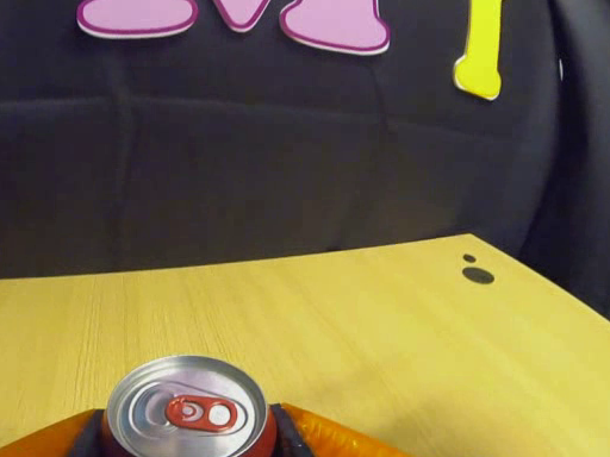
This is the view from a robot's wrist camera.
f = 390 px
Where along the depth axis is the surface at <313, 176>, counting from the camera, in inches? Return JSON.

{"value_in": 19.3}

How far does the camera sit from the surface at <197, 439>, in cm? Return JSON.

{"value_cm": 10.0}

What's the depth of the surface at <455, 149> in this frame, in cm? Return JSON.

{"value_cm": 59.6}

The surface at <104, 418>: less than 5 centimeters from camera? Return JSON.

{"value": false}

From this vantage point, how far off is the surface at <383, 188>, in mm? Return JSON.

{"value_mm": 563}

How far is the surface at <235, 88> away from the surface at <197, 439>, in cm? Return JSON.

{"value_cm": 37.5}

